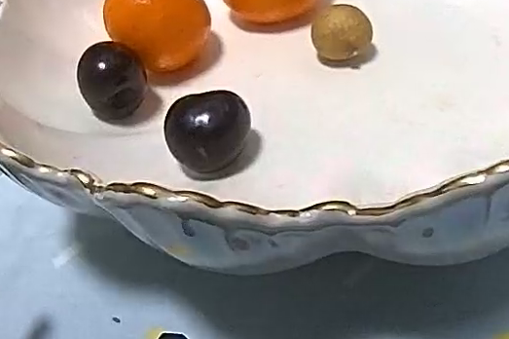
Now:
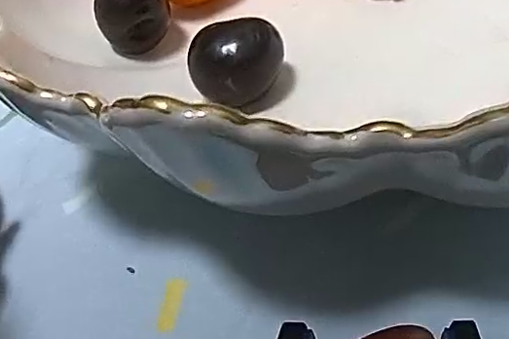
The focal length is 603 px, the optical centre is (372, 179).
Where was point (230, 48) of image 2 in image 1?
[202, 119]
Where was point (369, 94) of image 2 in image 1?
[327, 160]
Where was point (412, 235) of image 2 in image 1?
[365, 288]
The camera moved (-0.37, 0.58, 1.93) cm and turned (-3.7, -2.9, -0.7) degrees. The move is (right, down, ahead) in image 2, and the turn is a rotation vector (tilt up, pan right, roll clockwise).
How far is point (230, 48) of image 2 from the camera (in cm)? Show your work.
In image 1: (202, 119)
Lens distortion: too large to triangulate
Depth ~ 16.2 cm
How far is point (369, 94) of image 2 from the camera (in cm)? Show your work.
In image 1: (327, 160)
Lens distortion: small
With the camera's turn undone = (327, 160) rotated by (3.7, 2.9, 0.7) degrees = (358, 121)
Disparity in y = 121 - 94 = 27 px
Pixels from centre = 121 - 179 = -58 px
Depth = (focal length * move down - pixels from centre * move ahead) / disparity = (603 * 0.58 - (-58) * 1.93) / 27 = (349.74 - (-111.94)) / 27 = 461.68 / 27 = 17.1 cm
